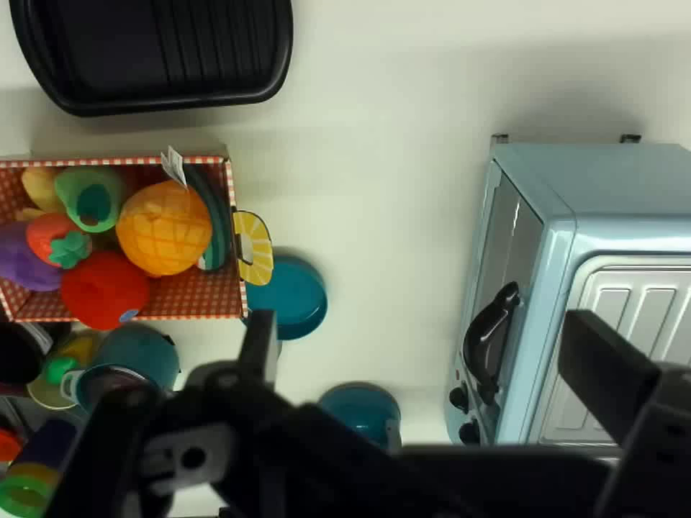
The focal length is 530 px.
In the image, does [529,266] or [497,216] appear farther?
[497,216]

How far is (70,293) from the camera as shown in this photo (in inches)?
19.53

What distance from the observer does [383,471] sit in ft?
0.270

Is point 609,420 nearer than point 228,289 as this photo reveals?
Yes

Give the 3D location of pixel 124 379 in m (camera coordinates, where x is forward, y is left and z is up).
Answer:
(0.613, 0.262, -0.144)

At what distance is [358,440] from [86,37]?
0.546 meters

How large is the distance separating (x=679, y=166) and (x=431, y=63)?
0.248m

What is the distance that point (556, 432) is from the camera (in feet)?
1.648

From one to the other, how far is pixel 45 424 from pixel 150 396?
77.3cm

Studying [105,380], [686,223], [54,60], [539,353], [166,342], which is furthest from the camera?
[166,342]

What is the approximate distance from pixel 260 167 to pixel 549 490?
1.736 feet

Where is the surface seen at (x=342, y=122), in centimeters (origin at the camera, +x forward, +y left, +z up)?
(56.1, 0.4, 14.5)

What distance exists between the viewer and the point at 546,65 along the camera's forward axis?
539mm

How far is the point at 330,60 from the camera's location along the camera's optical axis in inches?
20.80

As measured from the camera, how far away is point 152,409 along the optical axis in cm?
10.3

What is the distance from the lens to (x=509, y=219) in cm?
49.9

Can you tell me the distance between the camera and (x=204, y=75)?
525mm

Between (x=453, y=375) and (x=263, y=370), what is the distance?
25.16 inches

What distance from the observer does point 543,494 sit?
0.288 ft

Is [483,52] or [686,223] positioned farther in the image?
[483,52]

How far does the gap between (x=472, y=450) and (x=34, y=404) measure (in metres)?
0.806

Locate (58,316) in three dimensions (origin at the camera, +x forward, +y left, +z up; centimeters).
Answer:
(55.0, 30.8, -6.2)

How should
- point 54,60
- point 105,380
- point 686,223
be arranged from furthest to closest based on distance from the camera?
point 105,380
point 54,60
point 686,223
